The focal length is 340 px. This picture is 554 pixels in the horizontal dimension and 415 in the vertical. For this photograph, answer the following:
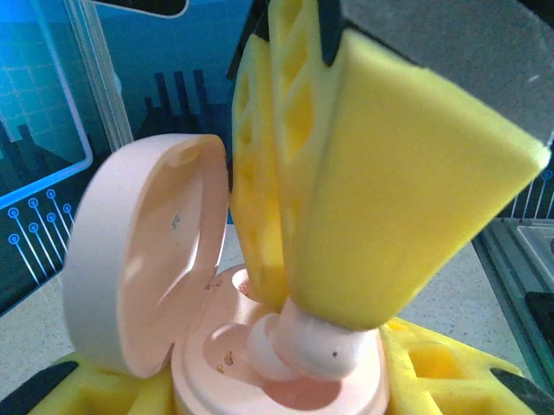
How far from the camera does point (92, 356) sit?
0.058 meters

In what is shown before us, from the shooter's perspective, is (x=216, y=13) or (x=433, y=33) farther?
(x=216, y=13)

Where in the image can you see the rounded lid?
[131,277]

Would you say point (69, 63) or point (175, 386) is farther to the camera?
point (69, 63)

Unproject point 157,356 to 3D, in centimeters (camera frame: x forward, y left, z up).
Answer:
(6.5, 2.3, -2.9)

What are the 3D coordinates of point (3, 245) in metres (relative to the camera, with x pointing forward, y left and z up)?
(0.533, 0.436, -0.061)

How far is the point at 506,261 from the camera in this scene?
501 mm

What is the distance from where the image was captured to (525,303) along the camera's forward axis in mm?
427

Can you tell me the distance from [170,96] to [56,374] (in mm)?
688

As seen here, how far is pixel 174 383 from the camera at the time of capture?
0.201 feet

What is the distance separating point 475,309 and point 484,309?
0.034 feet

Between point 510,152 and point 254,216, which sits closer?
point 510,152

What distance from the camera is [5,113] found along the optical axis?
52.8 cm

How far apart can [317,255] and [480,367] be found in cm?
5.0

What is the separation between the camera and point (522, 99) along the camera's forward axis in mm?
47

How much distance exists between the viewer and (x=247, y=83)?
79 mm

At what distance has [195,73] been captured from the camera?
0.644 m

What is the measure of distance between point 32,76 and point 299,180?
0.700 m
